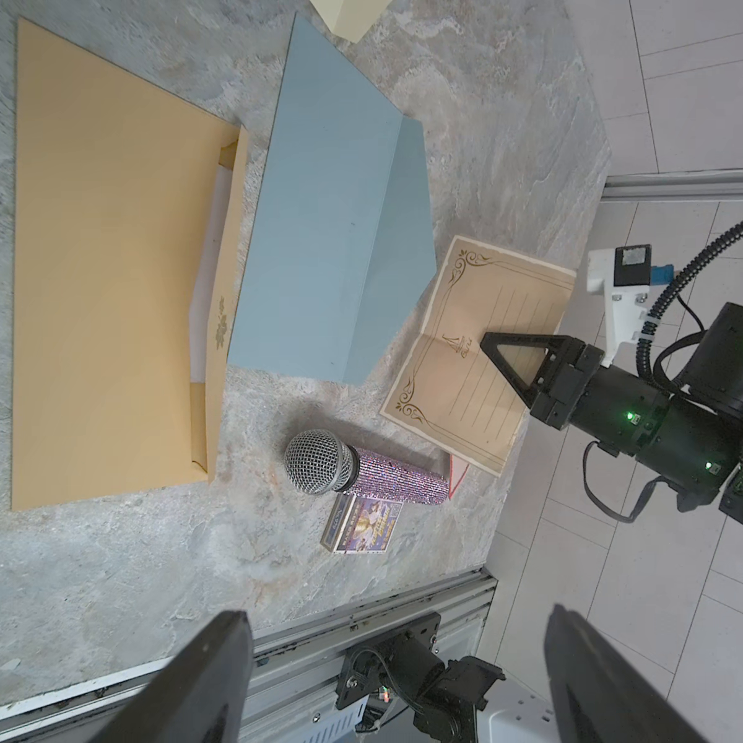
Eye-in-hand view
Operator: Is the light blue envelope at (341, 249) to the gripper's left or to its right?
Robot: left
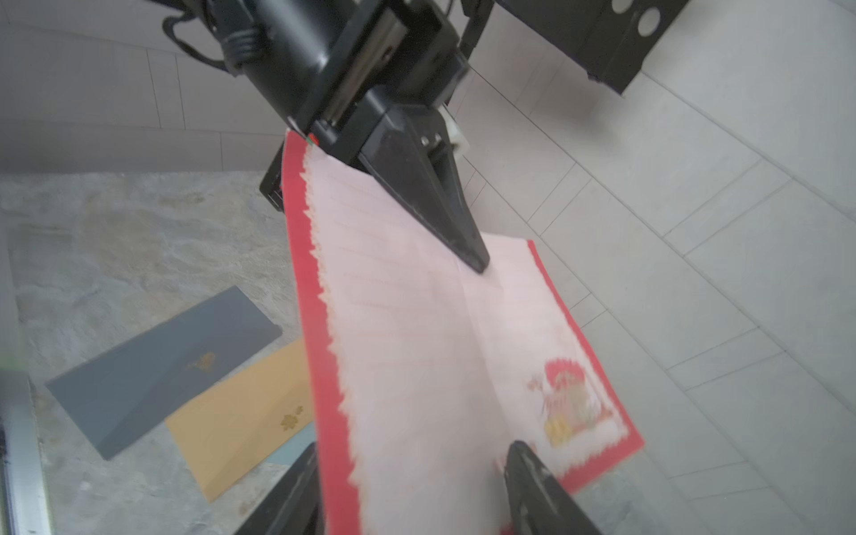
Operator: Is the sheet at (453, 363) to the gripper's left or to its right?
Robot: right
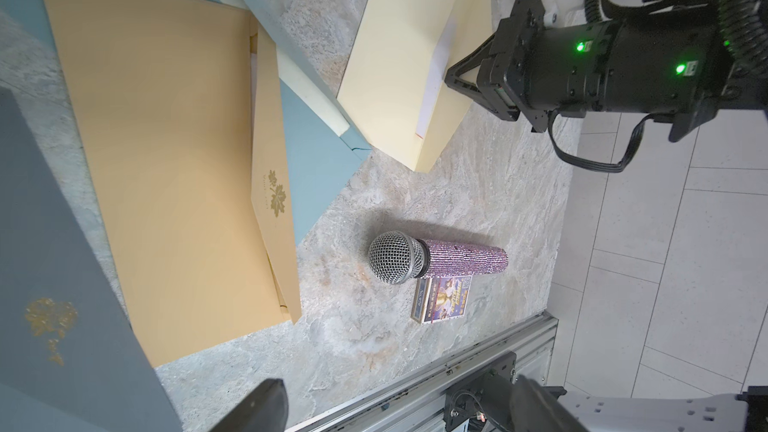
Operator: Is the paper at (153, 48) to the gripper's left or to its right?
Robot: left
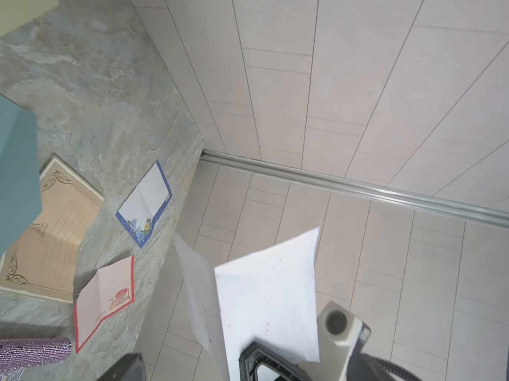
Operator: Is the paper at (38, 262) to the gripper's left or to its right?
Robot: left
